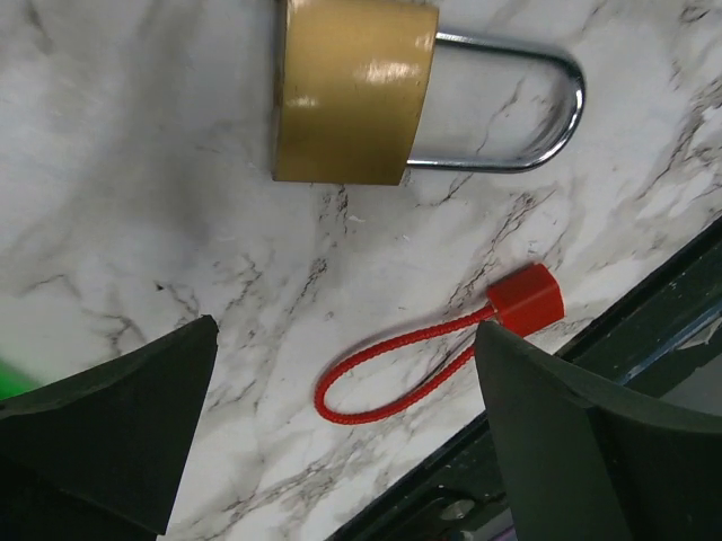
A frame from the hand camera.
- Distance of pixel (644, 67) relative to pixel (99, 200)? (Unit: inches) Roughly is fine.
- 8 inches
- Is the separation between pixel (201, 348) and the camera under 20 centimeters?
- Yes
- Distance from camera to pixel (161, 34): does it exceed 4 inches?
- Yes
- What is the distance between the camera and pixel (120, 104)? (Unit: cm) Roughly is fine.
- 13 centimeters
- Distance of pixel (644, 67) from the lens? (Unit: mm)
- 172 millimeters
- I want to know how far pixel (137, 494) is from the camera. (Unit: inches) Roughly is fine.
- 4 inches
